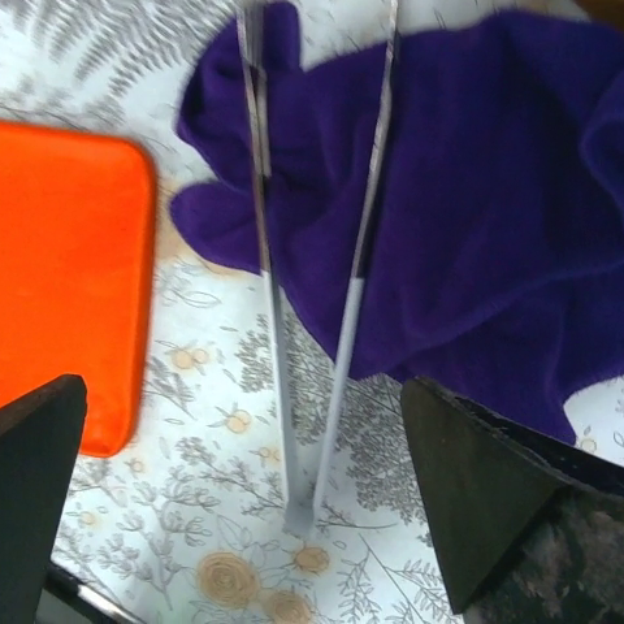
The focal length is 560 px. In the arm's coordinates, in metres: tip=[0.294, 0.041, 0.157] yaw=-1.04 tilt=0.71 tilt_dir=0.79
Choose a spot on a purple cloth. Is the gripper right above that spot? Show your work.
Purple cloth: pixel (583, 246)
Spot straight below the gripper: (303, 307)
Gap right in the picture: about 0.114 m
Gap up in the picture: about 0.030 m
Picture right, in the arm's axes = (cos(yaw), sin(yaw)) = (cos(-1.04), sin(-1.04)) = (0.506, -0.862)
Picture up, in the arm's axes = (-sin(yaw), cos(yaw)) = (0.862, 0.506)
Move = gap right * picture right + gap up * picture up = 0.114 * (0.506, -0.862) + 0.030 * (0.862, 0.506) = (0.084, -0.083) m
Target = tip + move = (0.294, 0.041) + (0.084, -0.083) = (0.378, -0.042) m
Distance to move = sqrt(0.084^2 + (-0.083)^2) = 0.118 m
Lined up (within 0.02 m)? 0.118 >= 0.02, so no
